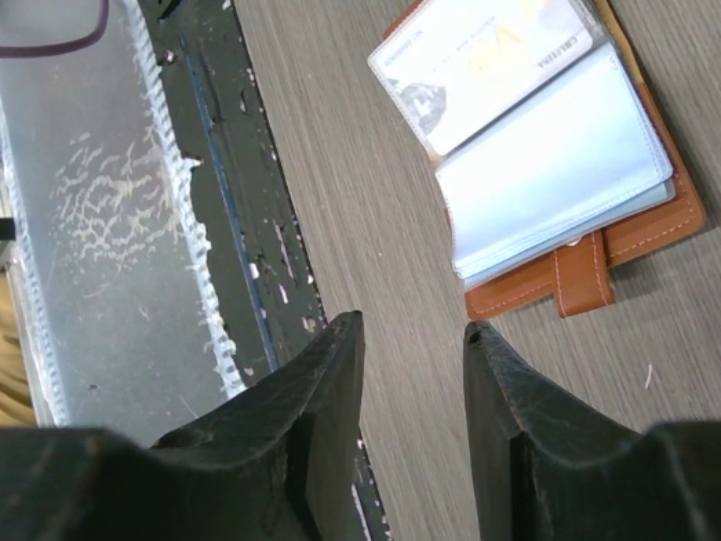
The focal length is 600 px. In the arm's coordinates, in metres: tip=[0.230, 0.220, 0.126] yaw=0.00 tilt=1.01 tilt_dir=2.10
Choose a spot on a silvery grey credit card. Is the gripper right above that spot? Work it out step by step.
Silvery grey credit card: pixel (501, 28)
Where the gripper would land: (570, 297)
Error right in the image ≈ -0.031 m
Error up in the image ≈ 0.105 m
Image right, in the arm's axes = (cos(yaw), sin(yaw)) = (cos(0.00), sin(0.00)) = (1.000, 0.000)
Image up, in the arm's axes = (-sin(yaw), cos(yaw)) = (0.000, 1.000)
Move = error right × image right + error up × image up = -0.031 × (1.000, 0.000) + 0.105 × (0.000, 1.000) = (-0.031, 0.105) m
New position = tip + move = (0.230, 0.220) + (-0.031, 0.105) = (0.199, 0.325) m
Distance to move = √((-0.031)² + 0.105²) = 0.109 m
Lined up (within 0.02 m)? 0.109 ≥ 0.02, so no
